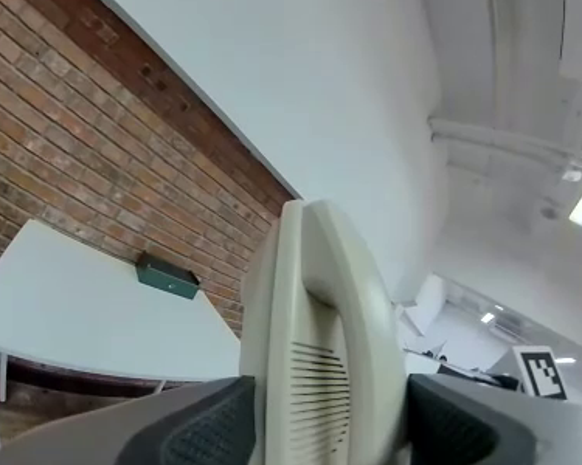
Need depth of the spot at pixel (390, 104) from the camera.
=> The spot at pixel (390, 104) lies at roughly 133.5 centimeters from the camera.
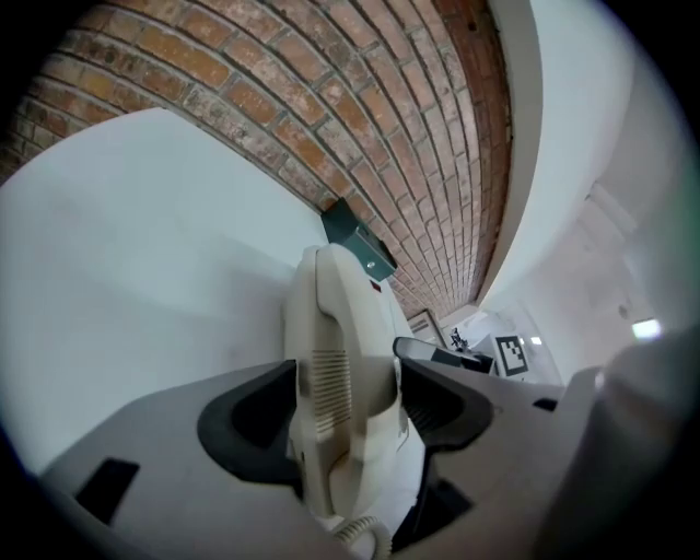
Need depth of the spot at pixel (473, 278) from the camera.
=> The spot at pixel (473, 278) lies at roughly 136.5 centimeters from the camera.
